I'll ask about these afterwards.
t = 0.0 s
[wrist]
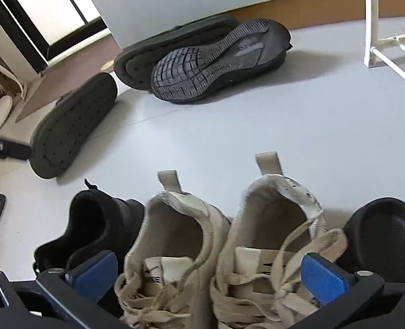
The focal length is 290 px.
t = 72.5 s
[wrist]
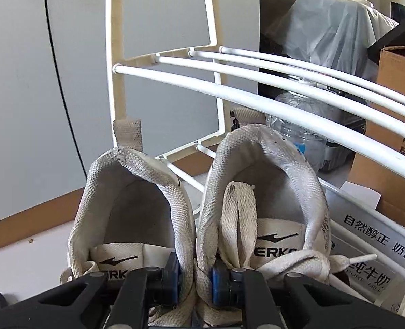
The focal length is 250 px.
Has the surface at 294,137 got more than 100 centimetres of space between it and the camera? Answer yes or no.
no

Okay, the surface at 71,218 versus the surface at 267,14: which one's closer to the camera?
the surface at 71,218

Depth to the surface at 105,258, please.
approx. 11.2 centimetres

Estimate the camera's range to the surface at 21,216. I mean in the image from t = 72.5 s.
approx. 49.6 centimetres

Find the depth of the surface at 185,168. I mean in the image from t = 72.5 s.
approx. 69.6 centimetres

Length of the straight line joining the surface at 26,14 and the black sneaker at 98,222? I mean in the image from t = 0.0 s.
approx. 130.9 centimetres

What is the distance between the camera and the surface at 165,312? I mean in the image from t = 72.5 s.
approx. 9.2 centimetres

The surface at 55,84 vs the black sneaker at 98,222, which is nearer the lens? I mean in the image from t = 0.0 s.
the black sneaker at 98,222

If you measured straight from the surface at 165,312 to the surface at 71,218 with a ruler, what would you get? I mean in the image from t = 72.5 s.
approx. 59.1 centimetres

